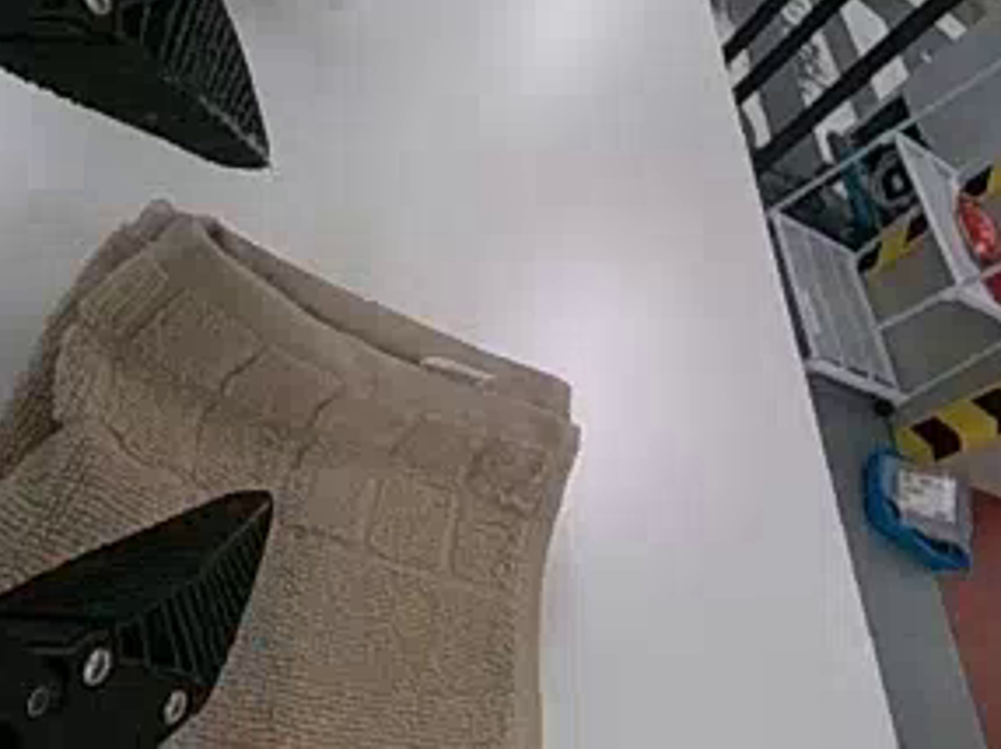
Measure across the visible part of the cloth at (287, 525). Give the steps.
Real size ≈ 19.5 cm
Opposite edges: (15, 399), (536, 640)
Size in the image = √((536 - 15)² + (640 - 399)²) = 574 px
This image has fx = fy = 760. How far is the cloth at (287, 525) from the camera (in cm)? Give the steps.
Distance = focal length × real size / size in the image = 760 × 19.5 / 574 = 25.8 cm
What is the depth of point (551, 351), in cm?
39.3
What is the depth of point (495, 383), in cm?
32.6
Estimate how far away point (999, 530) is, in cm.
233.6
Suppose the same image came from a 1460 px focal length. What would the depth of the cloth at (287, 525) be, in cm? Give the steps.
Distance = focal length × real size / size in the image = 1460 × 19.5 / 574 = 49.6 cm
